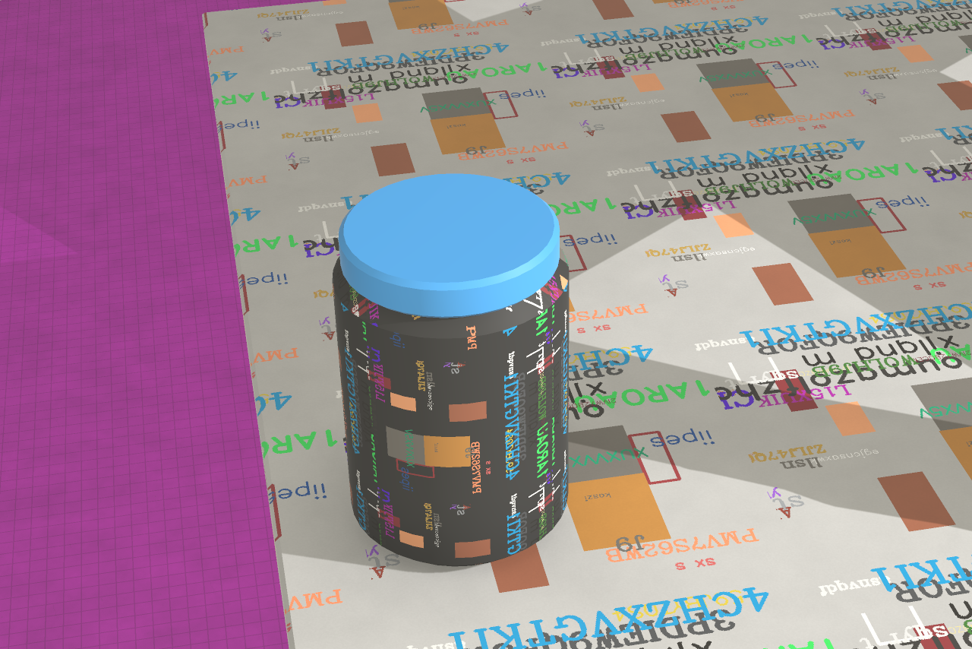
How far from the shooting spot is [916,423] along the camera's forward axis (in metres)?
0.758

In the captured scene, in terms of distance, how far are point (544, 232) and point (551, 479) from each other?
0.339 feet

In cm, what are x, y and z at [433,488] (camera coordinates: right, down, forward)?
(-2.0, 6.2, 66.0)

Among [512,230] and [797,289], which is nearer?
[512,230]

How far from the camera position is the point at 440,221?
0.648 metres

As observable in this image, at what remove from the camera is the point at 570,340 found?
81.6cm

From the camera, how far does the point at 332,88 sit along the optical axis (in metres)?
1.037

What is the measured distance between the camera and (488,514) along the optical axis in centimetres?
66.8

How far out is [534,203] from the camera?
65.7 centimetres

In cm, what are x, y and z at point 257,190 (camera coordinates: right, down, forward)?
(-12.3, -7.2, 93.9)

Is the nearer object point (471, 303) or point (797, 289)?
point (471, 303)

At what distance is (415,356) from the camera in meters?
0.627

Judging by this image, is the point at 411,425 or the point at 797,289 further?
the point at 797,289

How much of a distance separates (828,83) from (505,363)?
0.468m

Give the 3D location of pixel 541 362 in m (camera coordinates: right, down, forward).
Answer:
(0.021, 0.014, 0.645)

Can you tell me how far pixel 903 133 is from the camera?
97.5cm

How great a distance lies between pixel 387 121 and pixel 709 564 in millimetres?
405

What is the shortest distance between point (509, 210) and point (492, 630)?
15.8 centimetres

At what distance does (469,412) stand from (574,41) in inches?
19.44

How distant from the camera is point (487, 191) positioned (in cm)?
66.6

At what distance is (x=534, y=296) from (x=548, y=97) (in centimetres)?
40.7
